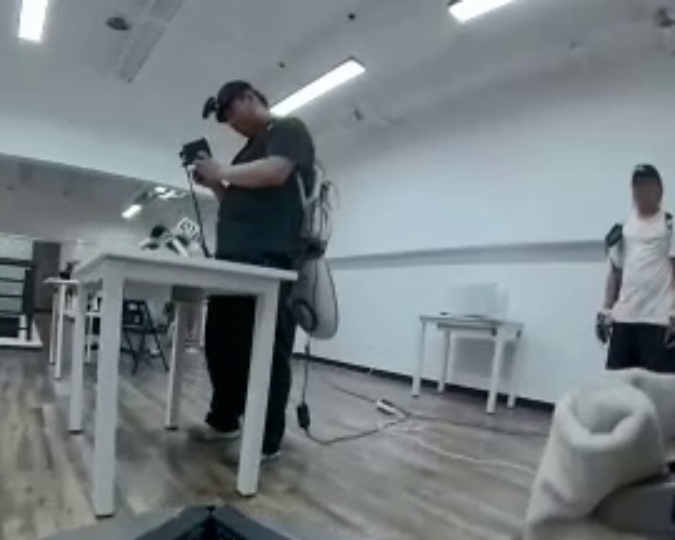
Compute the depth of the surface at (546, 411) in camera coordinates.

roughly 329.5 cm

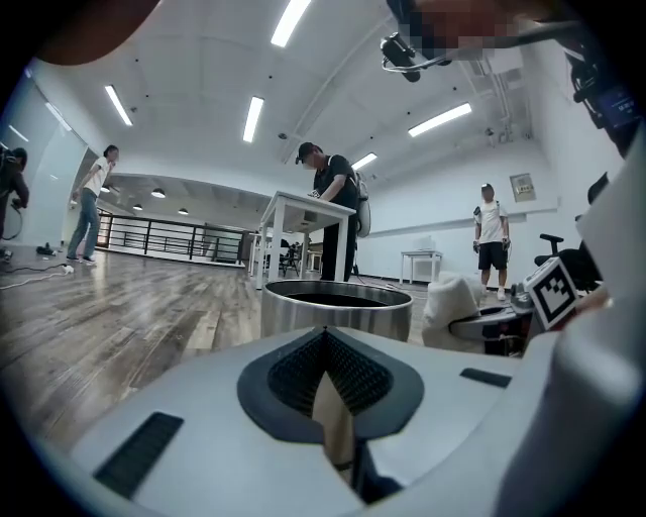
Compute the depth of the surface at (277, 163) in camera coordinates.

roughly 411.8 cm

